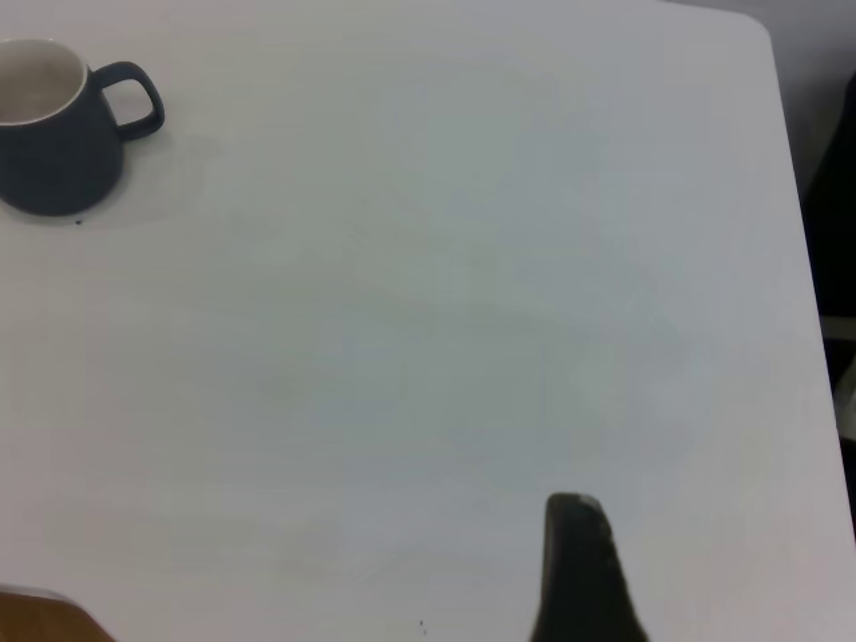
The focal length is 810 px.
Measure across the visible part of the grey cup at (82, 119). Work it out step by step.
True size ~ 10.0 cm
Endpoints: (82, 60), (82, 210)
Size in pixels = 210 - 60 = 150 px
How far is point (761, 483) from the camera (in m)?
0.50
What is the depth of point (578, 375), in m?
0.53
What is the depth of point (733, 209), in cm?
60.9
